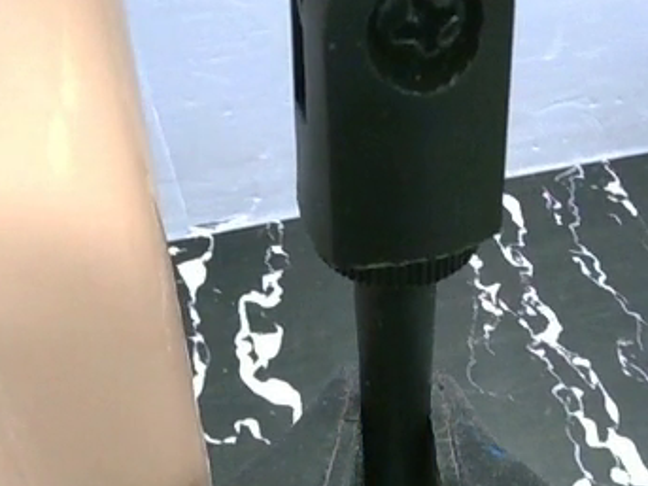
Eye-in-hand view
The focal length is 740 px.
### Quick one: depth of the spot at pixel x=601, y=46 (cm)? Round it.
approximately 38 cm

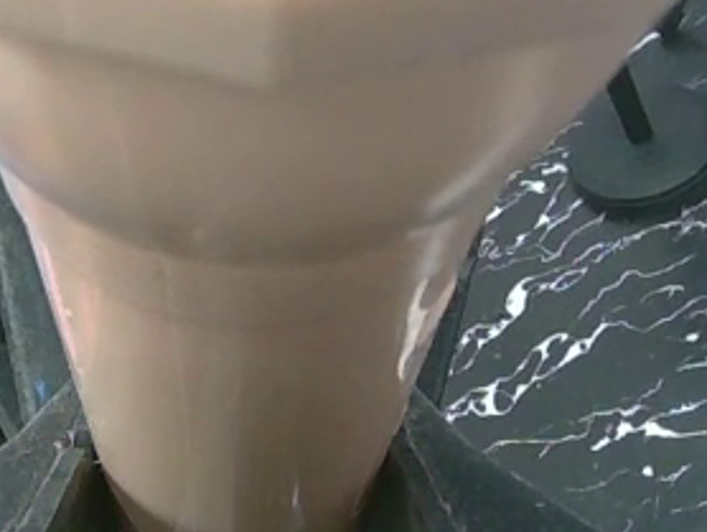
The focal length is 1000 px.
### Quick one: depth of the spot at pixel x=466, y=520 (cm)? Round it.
approximately 9 cm

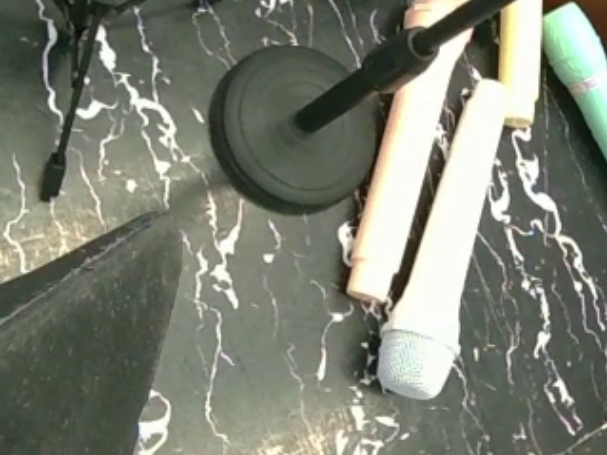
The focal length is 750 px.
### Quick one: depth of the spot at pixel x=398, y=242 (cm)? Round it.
approximately 47 cm

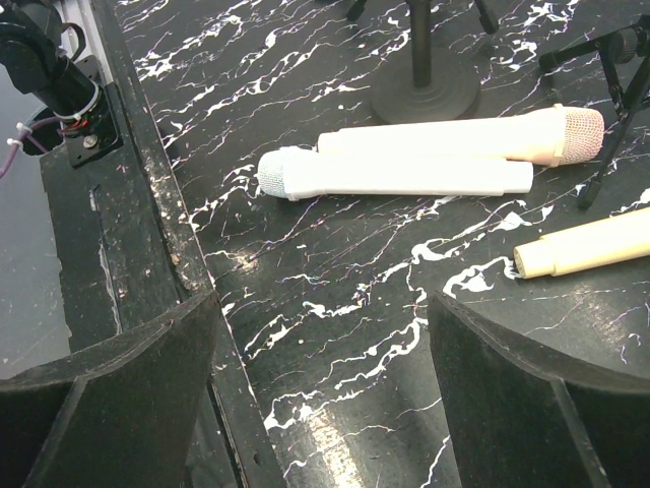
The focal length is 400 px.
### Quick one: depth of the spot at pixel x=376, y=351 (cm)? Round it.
approximately 31 cm

